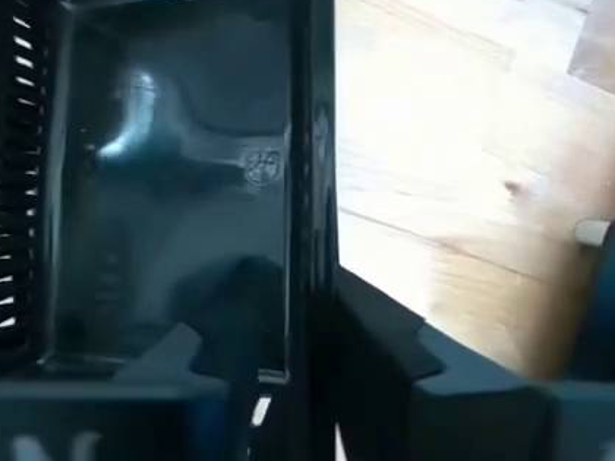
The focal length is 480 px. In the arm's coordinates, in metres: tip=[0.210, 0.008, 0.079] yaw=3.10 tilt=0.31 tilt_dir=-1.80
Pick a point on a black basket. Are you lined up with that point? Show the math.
Black basket: pixel (103, 152)
Where the gripper would land: (263, 236)
Gap right in the picture ≈ -0.061 m
Gap up in the picture ≈ 0.030 m
Picture right, in the arm's axes = (cos(yaw), sin(yaw)) = (cos(3.10), sin(3.10)) = (-0.999, 0.042)
Picture up, in the arm's axes = (-sin(yaw), cos(yaw)) = (-0.042, -0.999)
Move = gap right * picture right + gap up * picture up = -0.061 * (-0.999, 0.042) + 0.030 * (-0.042, -0.999) = (0.060, -0.033) m
New position = tip + move = (0.210, 0.008) + (0.060, -0.033) = (0.270, -0.025) m
Length of the move = sqrt(0.060^2 + (-0.033)^2) = 0.068 m
Lined up (within 0.02 m)? 0.068 >= 0.02, so no
